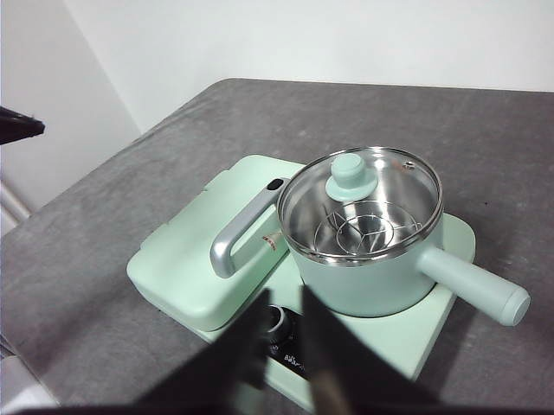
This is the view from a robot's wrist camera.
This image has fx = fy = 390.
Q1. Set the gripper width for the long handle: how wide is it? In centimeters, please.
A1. 2.8

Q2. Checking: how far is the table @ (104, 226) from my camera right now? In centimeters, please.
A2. 72.4

